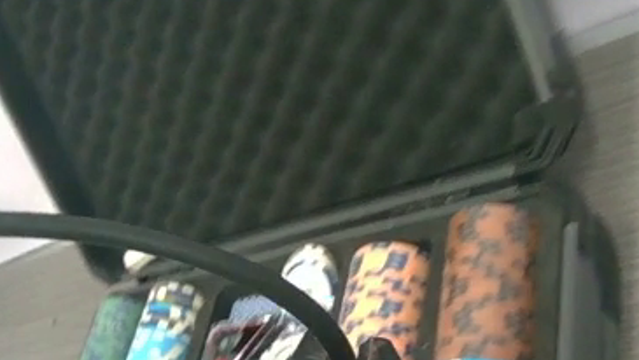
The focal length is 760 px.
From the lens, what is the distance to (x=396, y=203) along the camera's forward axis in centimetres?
35.6

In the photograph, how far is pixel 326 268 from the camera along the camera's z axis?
0.366m

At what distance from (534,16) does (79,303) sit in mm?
470

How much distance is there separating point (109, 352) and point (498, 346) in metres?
0.262

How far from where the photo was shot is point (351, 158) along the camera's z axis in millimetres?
382

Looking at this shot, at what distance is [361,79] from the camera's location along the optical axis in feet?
1.204

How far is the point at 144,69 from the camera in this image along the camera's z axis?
44.5cm

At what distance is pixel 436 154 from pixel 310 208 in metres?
0.084

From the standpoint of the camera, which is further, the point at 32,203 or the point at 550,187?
the point at 32,203

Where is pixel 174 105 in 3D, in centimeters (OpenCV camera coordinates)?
(-8.1, -4.1, 44.2)

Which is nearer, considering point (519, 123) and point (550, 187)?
point (550, 187)

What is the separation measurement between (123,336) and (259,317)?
115 mm

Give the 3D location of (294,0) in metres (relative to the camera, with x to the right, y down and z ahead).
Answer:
(-0.011, -0.085, 0.374)

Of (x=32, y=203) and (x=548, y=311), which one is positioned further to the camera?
(x=32, y=203)

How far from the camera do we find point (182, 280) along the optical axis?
0.444 meters

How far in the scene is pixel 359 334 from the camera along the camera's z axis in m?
0.308

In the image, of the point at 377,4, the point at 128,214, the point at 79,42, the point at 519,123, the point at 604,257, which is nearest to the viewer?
the point at 604,257

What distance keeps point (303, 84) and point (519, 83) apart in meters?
0.113

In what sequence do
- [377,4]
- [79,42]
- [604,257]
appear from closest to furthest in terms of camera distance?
[604,257], [377,4], [79,42]

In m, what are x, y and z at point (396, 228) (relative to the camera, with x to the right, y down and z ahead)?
(0.036, 0.023, 0.352)

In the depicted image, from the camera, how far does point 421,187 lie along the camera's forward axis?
1.150 feet

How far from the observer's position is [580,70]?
40.4 cm

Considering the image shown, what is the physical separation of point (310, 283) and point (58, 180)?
0.213 meters
